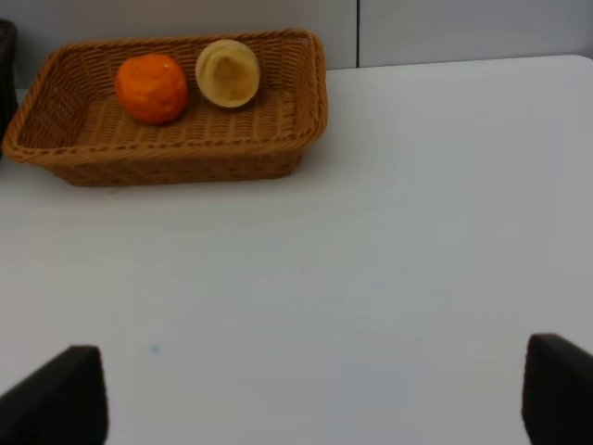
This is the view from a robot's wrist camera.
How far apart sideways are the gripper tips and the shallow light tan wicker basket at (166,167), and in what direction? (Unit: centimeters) About 12.4cm to the left, I think.
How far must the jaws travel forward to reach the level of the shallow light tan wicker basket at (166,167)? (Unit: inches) 16.0in forward.
